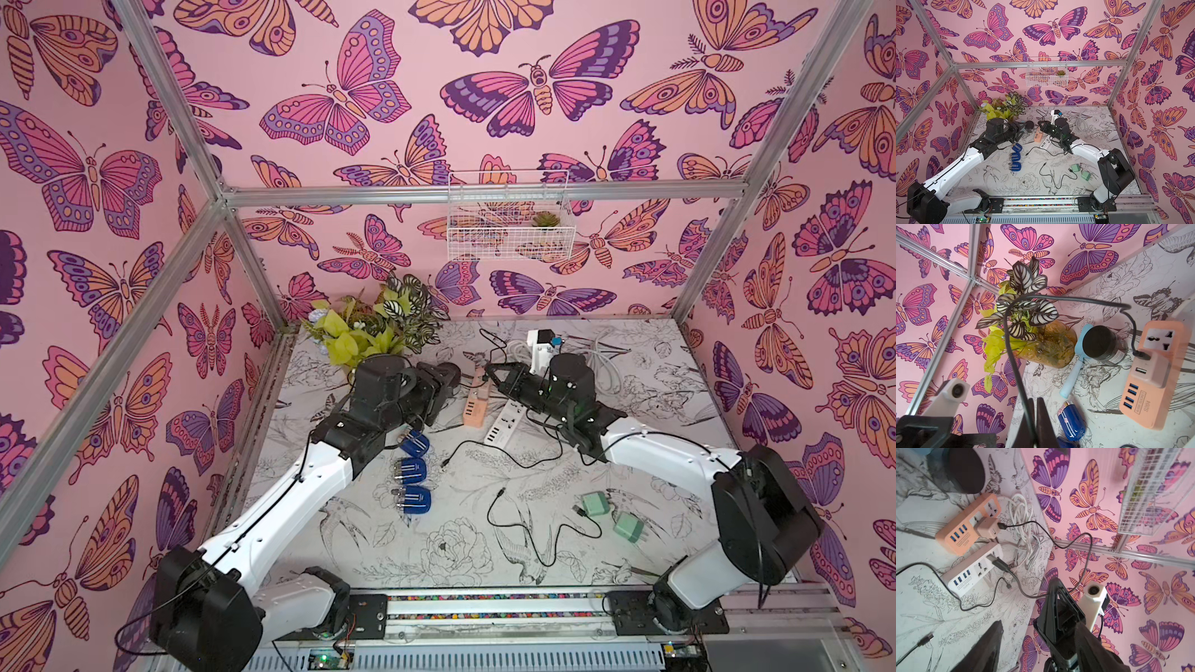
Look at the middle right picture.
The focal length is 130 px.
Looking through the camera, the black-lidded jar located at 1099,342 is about 27 cm away.
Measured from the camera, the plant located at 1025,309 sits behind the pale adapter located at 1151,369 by 6 cm.
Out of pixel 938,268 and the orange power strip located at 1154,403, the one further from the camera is pixel 938,268.
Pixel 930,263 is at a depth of 55 cm.
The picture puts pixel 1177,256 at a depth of 27 cm.
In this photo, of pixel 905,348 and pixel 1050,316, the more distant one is pixel 905,348.
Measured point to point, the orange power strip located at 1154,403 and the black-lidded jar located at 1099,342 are 12 cm apart.
